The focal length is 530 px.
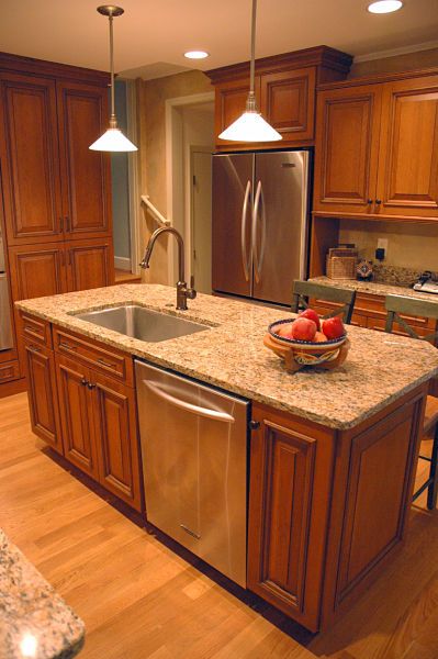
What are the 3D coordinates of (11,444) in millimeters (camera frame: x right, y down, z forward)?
(-1278, 706, 3250)

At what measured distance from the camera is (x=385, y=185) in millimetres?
3402

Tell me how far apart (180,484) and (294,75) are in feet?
9.46

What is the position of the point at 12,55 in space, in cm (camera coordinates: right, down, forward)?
(-139, -185, 356)

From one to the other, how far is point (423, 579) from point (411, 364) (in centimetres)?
91

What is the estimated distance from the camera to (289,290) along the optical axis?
3.87m

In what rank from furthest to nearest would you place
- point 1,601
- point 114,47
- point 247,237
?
1. point 247,237
2. point 114,47
3. point 1,601

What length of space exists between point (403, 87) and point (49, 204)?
257 cm

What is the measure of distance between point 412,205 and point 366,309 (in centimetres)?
71

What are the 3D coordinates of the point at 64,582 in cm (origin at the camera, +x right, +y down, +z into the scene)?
(-62, 102, 212)

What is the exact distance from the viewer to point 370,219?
3506mm

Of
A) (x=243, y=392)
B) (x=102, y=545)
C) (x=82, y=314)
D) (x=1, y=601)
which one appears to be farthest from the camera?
(x=82, y=314)

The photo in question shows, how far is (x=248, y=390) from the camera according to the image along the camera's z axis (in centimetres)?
170

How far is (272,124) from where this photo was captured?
3.80 metres

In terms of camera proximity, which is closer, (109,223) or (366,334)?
(366,334)

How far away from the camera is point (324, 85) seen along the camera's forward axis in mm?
3510

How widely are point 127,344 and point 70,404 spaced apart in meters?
0.71

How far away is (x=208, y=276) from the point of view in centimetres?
598

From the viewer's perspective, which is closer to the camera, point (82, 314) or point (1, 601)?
point (1, 601)

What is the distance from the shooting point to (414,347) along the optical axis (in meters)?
2.16

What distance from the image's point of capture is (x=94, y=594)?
206cm

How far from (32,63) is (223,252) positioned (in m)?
1.91

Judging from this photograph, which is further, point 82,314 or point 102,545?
point 82,314
